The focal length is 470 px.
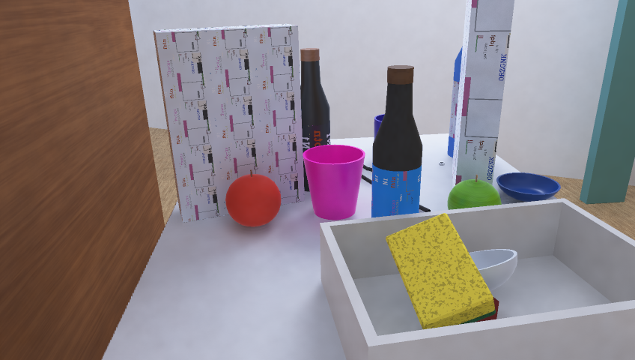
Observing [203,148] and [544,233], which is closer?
[544,233]

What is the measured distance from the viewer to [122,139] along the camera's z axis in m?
0.869

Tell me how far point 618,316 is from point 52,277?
0.609 m

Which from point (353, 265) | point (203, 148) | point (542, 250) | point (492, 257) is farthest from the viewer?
point (203, 148)

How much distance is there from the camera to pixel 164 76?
0.618 m

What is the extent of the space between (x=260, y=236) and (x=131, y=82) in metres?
0.496

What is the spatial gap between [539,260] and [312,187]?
312 mm

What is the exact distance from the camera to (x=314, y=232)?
0.657 m

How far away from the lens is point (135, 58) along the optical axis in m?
0.978

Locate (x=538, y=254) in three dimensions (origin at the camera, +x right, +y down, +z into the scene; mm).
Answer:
(272, 92, 576)

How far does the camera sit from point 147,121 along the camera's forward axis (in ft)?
3.394

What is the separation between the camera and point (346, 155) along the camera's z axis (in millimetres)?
726

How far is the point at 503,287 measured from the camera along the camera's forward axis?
1.706 ft

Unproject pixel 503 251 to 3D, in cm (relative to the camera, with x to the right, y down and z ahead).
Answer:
(19.4, 7.5, 48.8)

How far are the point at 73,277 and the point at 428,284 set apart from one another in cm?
49.4

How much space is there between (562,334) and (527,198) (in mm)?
382

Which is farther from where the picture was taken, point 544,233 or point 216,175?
point 216,175

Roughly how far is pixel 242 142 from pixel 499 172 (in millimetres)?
475

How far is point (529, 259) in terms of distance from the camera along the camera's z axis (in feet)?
1.882

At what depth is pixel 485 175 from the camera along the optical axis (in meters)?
0.682

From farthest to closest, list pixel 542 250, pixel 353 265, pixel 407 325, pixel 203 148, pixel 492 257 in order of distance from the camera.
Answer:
pixel 203 148 → pixel 542 250 → pixel 353 265 → pixel 492 257 → pixel 407 325

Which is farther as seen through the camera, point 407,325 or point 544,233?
point 544,233

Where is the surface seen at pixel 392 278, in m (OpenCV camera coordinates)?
(0.087, 0.114, 0.542)
